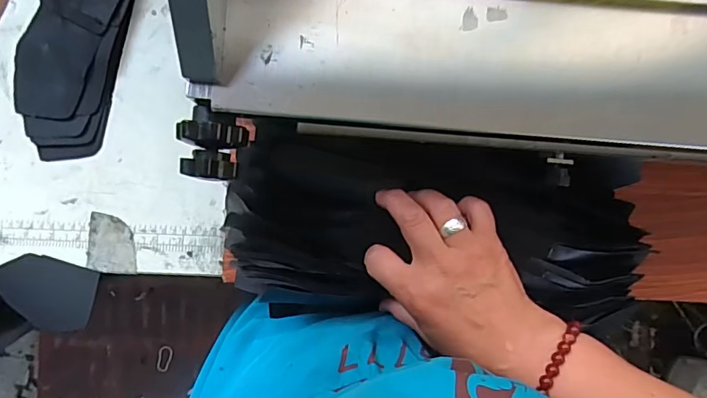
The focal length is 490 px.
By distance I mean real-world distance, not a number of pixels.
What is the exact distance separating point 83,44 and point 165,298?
0.837m

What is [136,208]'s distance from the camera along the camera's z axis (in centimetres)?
49.2

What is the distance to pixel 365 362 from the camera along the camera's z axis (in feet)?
1.117

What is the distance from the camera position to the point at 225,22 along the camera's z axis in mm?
303

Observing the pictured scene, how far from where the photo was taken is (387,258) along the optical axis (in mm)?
348

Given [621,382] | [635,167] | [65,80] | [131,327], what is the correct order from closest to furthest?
[621,382] → [635,167] → [65,80] → [131,327]

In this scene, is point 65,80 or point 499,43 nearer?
point 499,43

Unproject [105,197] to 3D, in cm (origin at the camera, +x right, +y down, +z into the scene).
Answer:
(-24.7, -0.1, 49.1)

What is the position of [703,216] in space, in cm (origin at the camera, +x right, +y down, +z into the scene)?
(36.0, 1.8, 50.7)

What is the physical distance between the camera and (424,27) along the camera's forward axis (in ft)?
1.002

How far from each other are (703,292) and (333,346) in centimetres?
40.3

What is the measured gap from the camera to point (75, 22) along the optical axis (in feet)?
1.552

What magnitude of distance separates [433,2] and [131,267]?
1.251 feet

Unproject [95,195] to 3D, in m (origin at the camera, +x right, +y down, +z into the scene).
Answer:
(-0.257, -0.003, 0.491)

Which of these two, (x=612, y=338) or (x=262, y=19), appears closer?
(x=262, y=19)

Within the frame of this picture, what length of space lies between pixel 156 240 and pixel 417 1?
34.4cm

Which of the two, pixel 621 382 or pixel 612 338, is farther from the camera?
pixel 612 338

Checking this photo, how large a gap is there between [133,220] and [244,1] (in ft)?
0.919

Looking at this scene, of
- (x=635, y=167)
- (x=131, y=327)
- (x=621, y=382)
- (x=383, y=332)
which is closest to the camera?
(x=621, y=382)

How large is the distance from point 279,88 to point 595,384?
0.261m

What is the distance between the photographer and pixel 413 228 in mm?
340

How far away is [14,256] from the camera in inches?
18.85

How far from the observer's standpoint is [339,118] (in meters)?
0.314
